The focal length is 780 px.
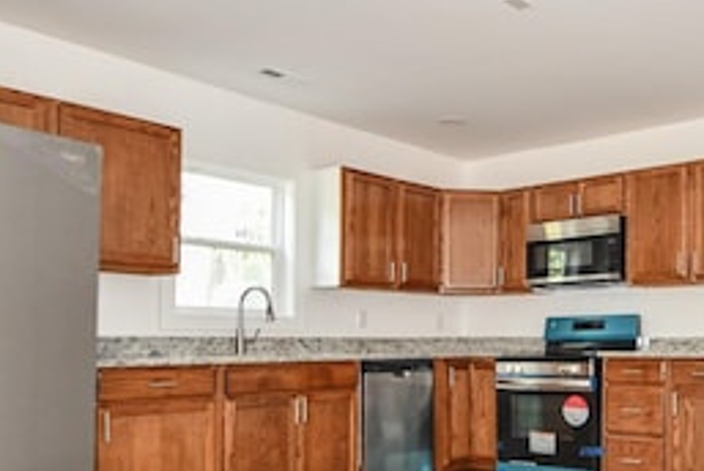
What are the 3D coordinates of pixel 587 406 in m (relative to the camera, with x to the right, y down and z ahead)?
(1.50, 1.09, 4.72)

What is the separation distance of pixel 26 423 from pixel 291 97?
2.61 meters

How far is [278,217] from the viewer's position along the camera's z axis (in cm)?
547

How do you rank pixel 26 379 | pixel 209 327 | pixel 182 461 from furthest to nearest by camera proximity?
1. pixel 209 327
2. pixel 182 461
3. pixel 26 379

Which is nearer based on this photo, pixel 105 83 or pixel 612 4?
pixel 612 4

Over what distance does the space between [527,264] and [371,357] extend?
135cm

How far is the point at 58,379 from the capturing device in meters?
3.57

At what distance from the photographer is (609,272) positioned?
5053 mm

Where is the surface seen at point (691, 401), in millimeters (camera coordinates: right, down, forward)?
(1998, 974, 4236)

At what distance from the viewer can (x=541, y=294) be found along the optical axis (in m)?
5.91

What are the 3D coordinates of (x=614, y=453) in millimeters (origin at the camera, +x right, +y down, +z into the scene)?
(1637, 1363, 4559)

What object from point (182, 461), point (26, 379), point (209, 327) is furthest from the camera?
point (209, 327)

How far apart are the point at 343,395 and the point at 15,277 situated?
1987mm

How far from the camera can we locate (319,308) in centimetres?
550

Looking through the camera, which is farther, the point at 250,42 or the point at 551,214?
the point at 551,214

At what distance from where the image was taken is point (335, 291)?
18.4 feet

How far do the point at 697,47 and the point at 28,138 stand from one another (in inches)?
122

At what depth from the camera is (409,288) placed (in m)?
5.71

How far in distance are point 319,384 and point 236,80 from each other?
187cm

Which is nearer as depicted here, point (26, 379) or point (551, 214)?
point (26, 379)

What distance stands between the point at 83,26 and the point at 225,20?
2.43 feet

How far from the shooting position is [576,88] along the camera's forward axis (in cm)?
464

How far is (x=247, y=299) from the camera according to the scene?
5.16m
